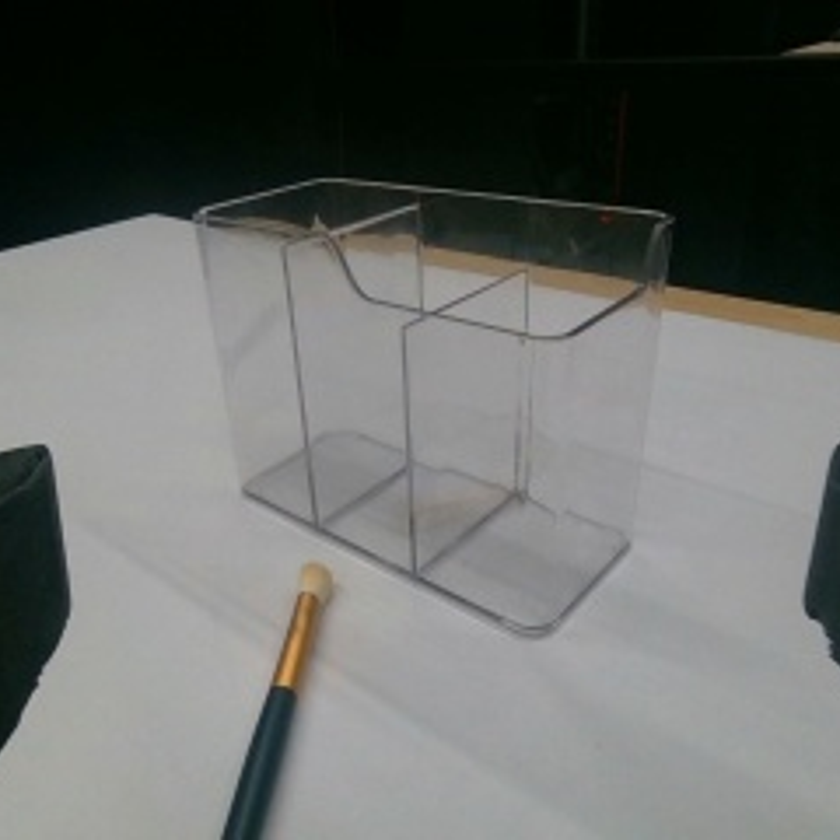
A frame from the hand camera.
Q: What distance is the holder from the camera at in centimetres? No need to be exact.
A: roughly 18 centimeters
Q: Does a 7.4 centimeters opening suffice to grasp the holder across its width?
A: no
